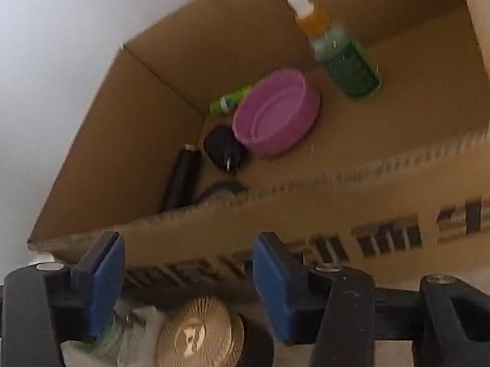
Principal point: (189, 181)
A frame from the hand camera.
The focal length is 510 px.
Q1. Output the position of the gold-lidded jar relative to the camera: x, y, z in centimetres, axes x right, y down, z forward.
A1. (0.8, 12.3, 26.9)

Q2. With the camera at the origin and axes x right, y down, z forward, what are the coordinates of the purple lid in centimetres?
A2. (7.2, -0.9, 41.0)

